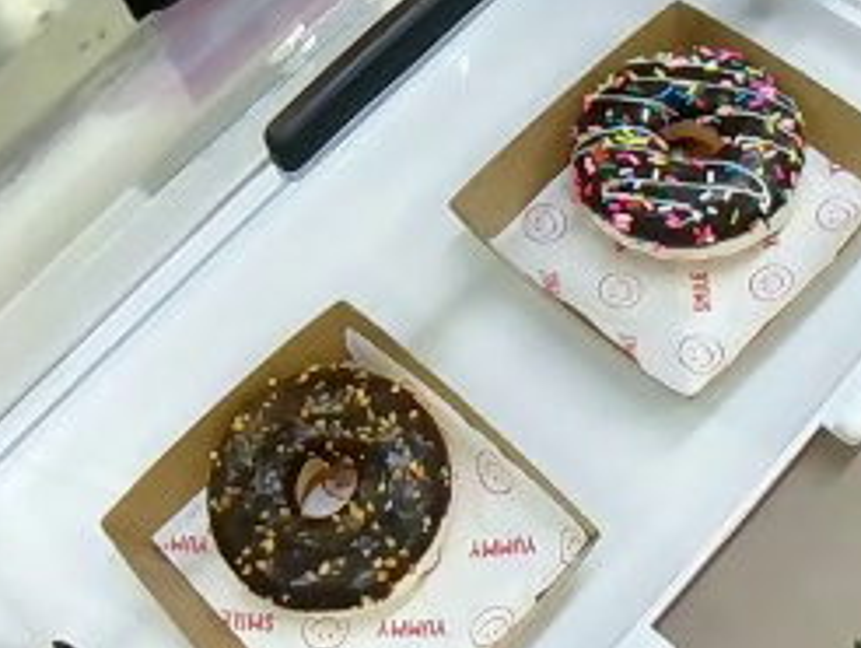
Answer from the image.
### what is distance of the chocolate donut at (341, 415) to the camera
46.8 cm.

### need width of the chocolate donut at (341, 415)
Close to 9.1 cm.

